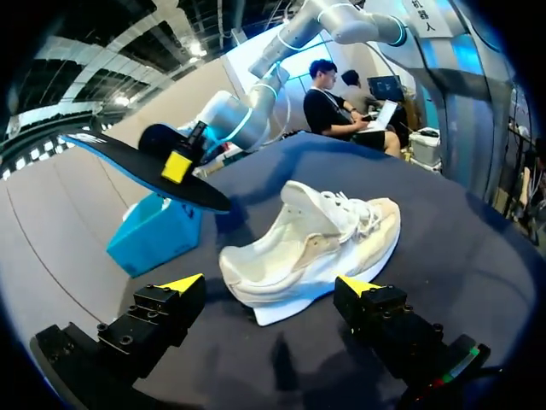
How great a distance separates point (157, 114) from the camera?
1925 millimetres

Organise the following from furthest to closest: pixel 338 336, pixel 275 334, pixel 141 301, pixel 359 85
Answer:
pixel 359 85, pixel 275 334, pixel 338 336, pixel 141 301

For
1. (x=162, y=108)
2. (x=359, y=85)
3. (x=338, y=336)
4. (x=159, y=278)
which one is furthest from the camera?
(x=162, y=108)

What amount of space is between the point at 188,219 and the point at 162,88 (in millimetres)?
7124

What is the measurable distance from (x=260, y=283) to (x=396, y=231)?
208 mm

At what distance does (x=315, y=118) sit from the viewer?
127.3 centimetres

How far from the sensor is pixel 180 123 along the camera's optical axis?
2.06 meters

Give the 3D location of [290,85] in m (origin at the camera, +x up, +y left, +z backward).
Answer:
(1.424, -0.223, -1.724)

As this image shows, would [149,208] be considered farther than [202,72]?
No

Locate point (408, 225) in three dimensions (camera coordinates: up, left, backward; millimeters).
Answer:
(-29, -250, -260)

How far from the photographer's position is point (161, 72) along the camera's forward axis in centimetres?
416.5

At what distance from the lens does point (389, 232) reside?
21.8cm

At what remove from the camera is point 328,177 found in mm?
500

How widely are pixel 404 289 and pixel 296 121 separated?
2.15 metres

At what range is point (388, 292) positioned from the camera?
6.6cm

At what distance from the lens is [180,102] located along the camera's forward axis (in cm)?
190.1

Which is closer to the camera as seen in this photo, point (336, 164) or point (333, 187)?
point (333, 187)

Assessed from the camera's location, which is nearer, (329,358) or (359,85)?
(329,358)

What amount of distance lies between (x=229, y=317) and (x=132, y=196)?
2.61 metres

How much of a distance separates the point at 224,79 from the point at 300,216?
2369 millimetres

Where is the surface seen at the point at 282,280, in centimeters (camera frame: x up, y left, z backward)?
(-7.8, -1.3, -18.8)

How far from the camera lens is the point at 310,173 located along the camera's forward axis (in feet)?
1.82

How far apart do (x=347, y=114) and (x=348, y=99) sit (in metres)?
0.45
